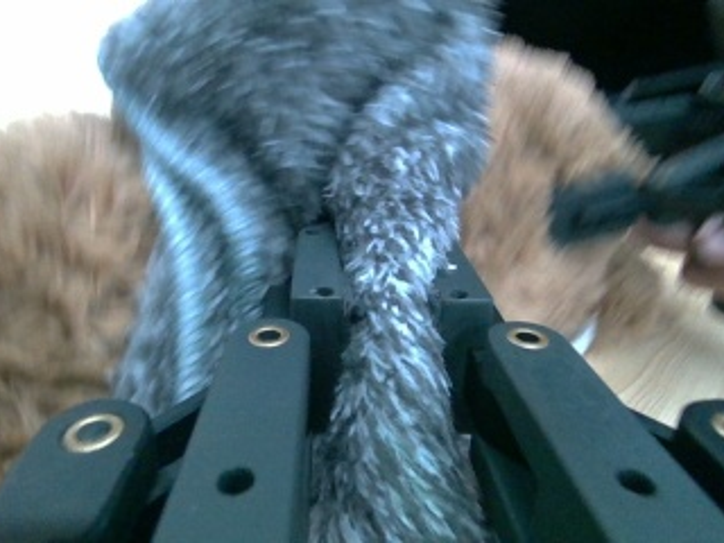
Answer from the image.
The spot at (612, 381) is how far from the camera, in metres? 0.243 metres
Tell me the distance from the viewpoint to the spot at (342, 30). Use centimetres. 11.2 centimetres
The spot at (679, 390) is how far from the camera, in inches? 9.8 inches
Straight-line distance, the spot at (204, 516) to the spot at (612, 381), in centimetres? 24.0 centimetres
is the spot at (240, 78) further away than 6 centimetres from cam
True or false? True
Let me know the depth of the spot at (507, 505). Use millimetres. 65 millimetres
